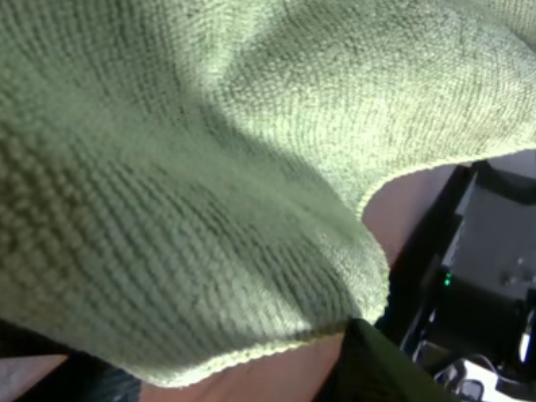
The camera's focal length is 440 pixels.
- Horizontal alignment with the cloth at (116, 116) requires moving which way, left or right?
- Left
